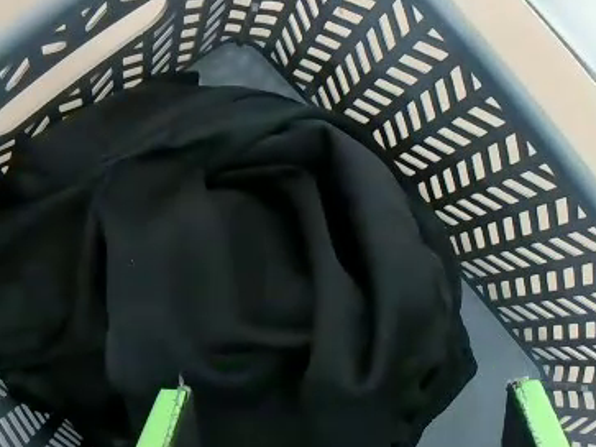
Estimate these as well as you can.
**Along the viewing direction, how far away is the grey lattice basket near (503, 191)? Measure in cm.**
Approximately 25.3 cm.

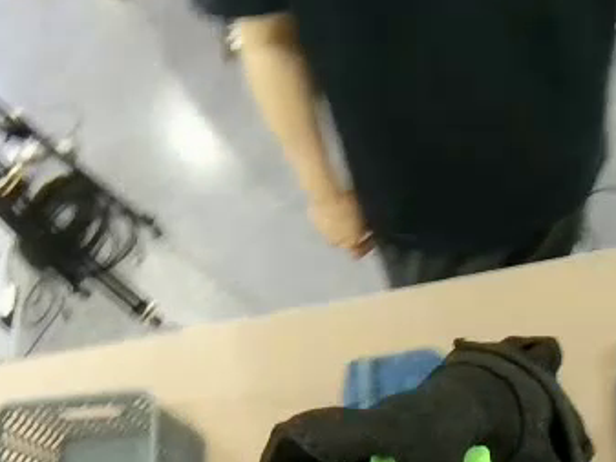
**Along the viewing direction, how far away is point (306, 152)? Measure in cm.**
Approximately 80.9 cm.

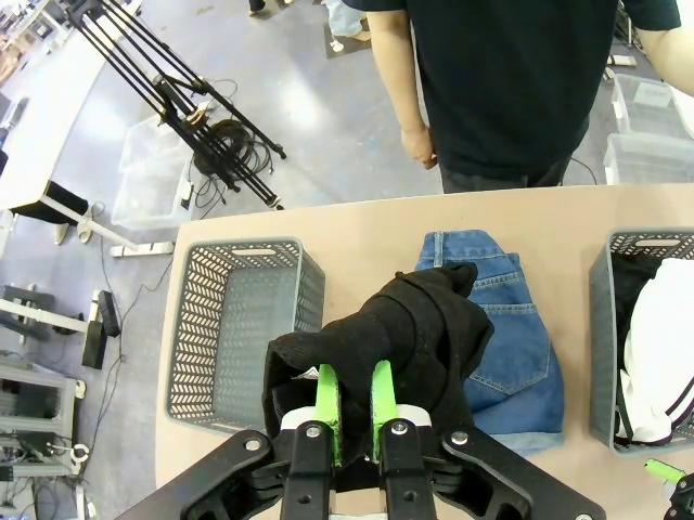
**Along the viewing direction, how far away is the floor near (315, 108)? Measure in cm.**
Approximately 195.6 cm.

